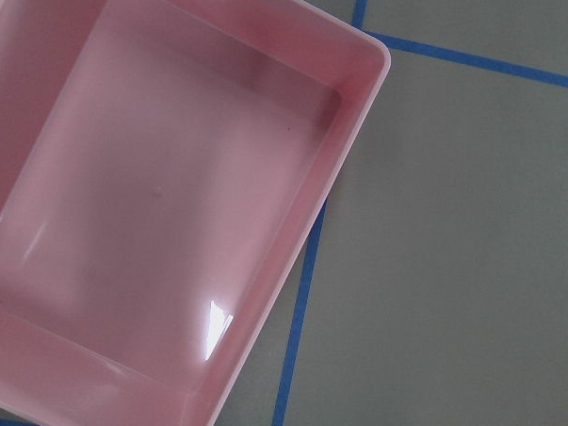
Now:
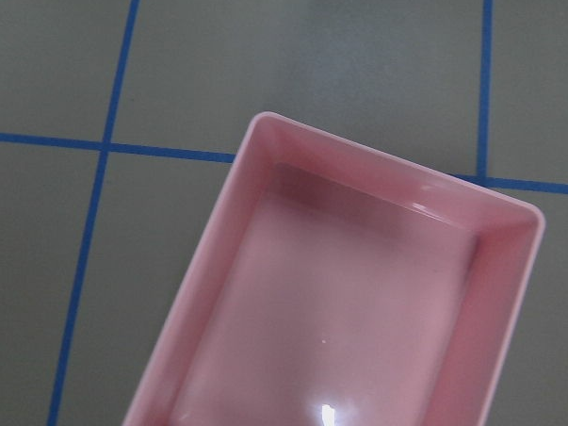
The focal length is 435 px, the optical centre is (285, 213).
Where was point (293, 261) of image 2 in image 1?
[130, 102]
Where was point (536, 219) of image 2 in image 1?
[382, 59]
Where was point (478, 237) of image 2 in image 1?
[340, 95]
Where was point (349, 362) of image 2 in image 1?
[184, 218]
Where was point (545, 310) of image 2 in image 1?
[396, 180]
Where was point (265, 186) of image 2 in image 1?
[102, 8]
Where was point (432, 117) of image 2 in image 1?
out of view
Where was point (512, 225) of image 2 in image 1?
[364, 72]
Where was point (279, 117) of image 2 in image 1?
out of view
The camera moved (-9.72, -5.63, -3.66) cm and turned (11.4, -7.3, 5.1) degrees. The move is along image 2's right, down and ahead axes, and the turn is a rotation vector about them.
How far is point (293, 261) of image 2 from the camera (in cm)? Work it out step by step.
Match in image 1: (130, 102)
Lens distortion: small
Corrected for the turn = (130, 102) rotated by (-11.4, 7.3, -5.1) degrees = (188, 204)
Shift in x = 188 - 293 = -105 px
Pixels from centre = 188 - 285 = -97 px
Depth = (focal length * move right - pixels from centre * move ahead) / shift = (435 * (-9.72) - (-97) * (-3.66)) / (-105) = (-4228.2 - 355.02) / (-105) = -4583.22 / (-105) = 43.6 cm
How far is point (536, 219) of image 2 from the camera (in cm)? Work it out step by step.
Match in image 1: (382, 59)
Lens distortion: small
Corrected for the turn = (382, 59) rotated by (-11.4, 7.3, -5.1) degrees = (425, 137)
Shift in x = 425 - 536 = -111 px
Pixels from centre = 425 - 285 = 140 px
Depth = (focal length * move right - pixels from centre * move ahead) / shift = (435 * (-9.72) - 140 * (-3.66)) / (-111) = (-4228.2 - (-512.4)) / (-111) = -3715.8 / (-111) = 33.5 cm
